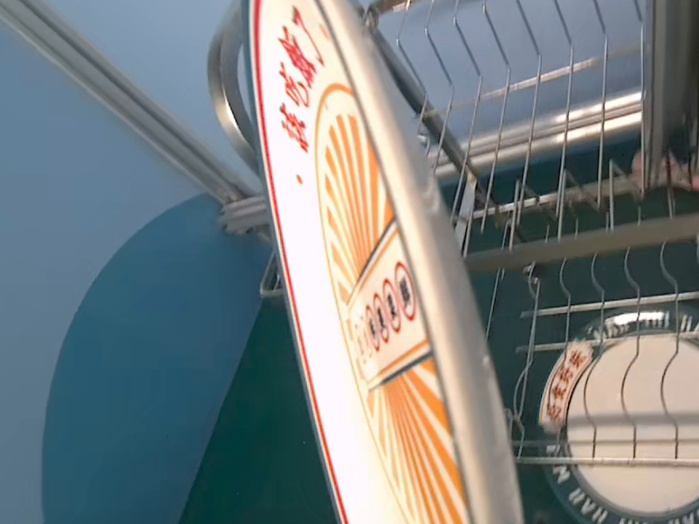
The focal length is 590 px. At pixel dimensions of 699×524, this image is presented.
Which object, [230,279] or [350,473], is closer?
[350,473]

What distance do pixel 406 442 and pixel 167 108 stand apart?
785 millimetres

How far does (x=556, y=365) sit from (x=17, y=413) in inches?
22.64

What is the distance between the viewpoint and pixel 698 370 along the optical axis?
45.9 centimetres

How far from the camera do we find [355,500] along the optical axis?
21.2cm

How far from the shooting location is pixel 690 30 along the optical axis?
179 mm

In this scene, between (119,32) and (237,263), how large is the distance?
1.078 ft

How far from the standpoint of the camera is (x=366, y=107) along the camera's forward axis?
84mm

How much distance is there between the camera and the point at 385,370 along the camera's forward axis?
0.570ft

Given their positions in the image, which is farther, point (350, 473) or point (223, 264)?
point (223, 264)

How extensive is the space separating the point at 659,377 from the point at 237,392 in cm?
57.0

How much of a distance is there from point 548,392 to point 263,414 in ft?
1.313

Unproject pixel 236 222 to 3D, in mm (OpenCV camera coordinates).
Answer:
(-155, -59, 956)

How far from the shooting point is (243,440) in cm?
80.7

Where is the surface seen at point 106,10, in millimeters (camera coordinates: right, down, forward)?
(-267, -274, 762)

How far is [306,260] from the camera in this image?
0.704 ft

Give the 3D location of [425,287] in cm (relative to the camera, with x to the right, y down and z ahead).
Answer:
(1.0, 0.3, 7.4)

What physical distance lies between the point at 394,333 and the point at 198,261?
791 millimetres

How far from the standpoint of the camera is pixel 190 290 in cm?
90.2

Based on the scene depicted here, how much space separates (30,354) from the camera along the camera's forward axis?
763 mm
